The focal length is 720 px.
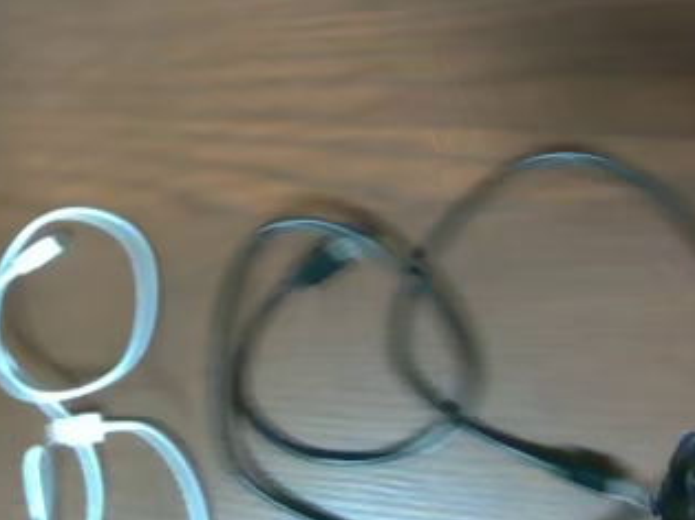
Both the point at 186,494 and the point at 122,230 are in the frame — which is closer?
the point at 186,494

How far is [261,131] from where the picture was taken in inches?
12.84

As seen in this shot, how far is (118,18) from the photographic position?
35.5 cm

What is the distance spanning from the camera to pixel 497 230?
293 millimetres

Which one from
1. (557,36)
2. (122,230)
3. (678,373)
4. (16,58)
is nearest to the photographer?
(678,373)

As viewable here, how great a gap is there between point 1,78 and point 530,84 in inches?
10.69

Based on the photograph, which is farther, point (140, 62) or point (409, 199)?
point (140, 62)

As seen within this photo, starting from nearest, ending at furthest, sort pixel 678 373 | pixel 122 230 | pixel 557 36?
1. pixel 678 373
2. pixel 557 36
3. pixel 122 230

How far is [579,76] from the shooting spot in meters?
0.293

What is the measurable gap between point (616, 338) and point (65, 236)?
0.254m

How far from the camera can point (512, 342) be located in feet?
0.940

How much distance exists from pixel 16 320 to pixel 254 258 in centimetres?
13.2

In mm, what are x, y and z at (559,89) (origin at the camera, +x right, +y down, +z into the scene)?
(84, -68, 295)

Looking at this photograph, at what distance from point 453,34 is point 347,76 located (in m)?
0.048

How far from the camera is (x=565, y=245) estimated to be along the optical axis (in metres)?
0.286

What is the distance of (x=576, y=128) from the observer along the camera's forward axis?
0.291 metres

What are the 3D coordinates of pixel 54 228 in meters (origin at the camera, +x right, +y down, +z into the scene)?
(-0.148, -0.016, 0.349)

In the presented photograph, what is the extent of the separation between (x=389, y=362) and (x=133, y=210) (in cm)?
14.3

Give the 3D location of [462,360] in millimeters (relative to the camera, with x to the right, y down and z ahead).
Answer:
(45, 40, 291)

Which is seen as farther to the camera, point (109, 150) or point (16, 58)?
point (16, 58)

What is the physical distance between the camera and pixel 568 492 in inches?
10.81

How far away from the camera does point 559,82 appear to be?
0.295 m

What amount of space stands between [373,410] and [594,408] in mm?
84
